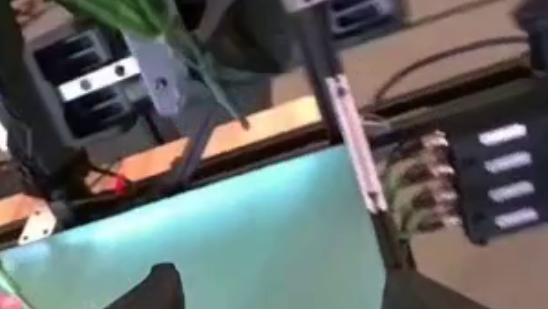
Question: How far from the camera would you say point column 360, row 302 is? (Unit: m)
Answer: about 0.516 m

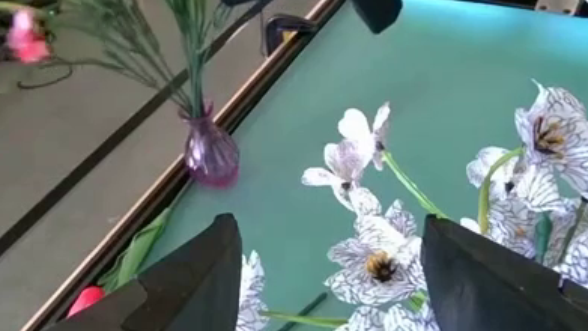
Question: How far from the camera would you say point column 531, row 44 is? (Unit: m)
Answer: about 0.635 m

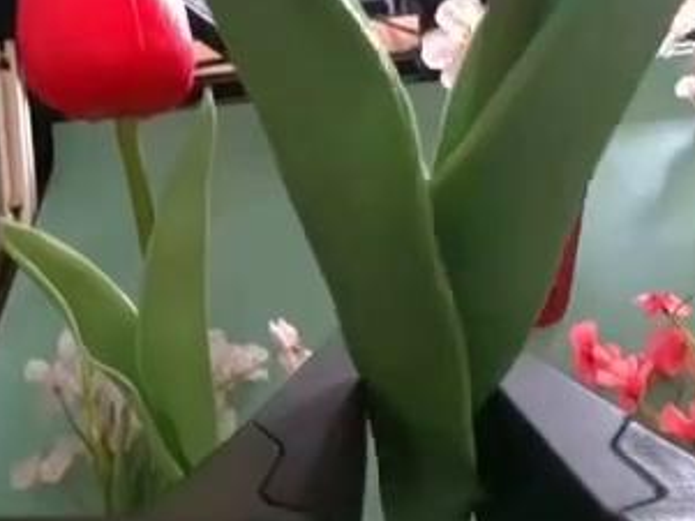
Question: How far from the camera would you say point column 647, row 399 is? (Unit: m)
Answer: about 0.411 m

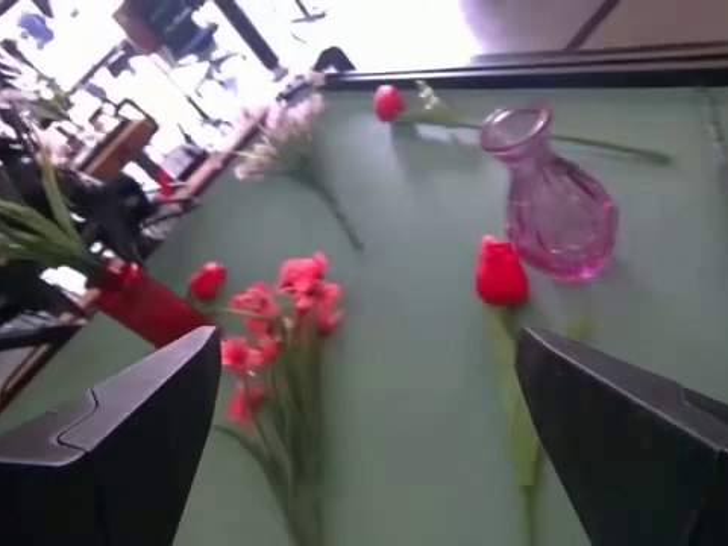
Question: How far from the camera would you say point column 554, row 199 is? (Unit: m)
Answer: about 0.258 m

